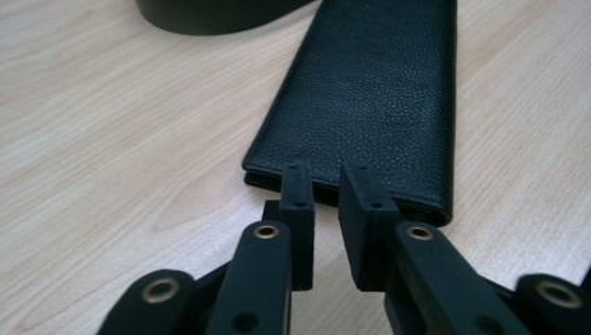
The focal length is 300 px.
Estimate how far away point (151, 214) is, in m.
0.143
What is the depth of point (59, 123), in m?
0.180
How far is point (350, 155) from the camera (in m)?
0.132
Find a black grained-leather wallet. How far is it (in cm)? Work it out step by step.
Pixel: (361, 112)
Edge pixels: (270, 109), (453, 113)
Apparent size = sqrt((453 - 270)^2 + (113 - 109)^2) = 183 px
Real size ≈ 9.5 cm
Distance = focal length * real size / apparent size = 300 * 9.5 / 183 = 15.6 cm
